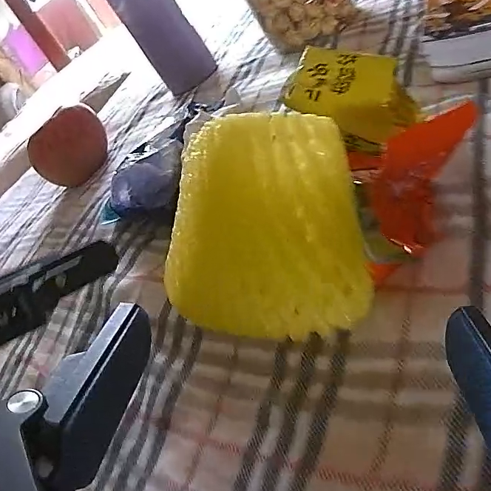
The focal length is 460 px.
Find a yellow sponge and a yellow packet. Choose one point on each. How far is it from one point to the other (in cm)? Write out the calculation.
Yellow sponge: pixel (267, 242), depth ≈ 14.1 cm
Yellow packet: pixel (353, 88), depth ≈ 19.8 cm
Gap across the image ≈ 7.0 cm
Depth gap = 19.8 - 14.1 = 5.7 cm
Straight-line distance = sqrt(gap across the image^2 + depth gap^2) = sqrt(7.0^2 + 5.7^2) = 9.0 cm
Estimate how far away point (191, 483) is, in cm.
15.6
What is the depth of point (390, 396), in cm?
14.7
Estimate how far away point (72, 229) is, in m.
0.359
